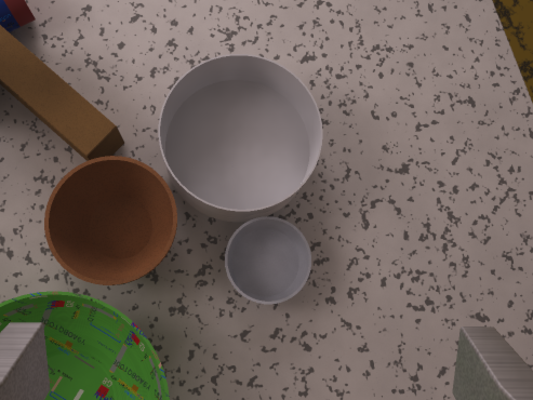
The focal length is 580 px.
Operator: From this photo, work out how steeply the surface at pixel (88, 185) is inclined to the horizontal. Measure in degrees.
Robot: 65
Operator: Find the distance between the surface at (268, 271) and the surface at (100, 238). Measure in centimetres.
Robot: 14.9
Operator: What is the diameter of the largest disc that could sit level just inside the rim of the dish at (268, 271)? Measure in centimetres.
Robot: 6.9
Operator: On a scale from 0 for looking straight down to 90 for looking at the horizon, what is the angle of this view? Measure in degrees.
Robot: 12
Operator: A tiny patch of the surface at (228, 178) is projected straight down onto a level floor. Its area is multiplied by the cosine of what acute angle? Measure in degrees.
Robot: 0
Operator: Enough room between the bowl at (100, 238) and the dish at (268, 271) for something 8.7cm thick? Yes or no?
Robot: No
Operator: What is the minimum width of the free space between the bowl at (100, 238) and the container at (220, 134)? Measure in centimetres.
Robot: 0.7
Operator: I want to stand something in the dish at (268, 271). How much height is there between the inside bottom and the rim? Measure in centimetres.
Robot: 2.4
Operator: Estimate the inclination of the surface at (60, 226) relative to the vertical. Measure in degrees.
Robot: 17
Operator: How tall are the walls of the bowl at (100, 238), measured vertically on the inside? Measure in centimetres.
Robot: 5.0
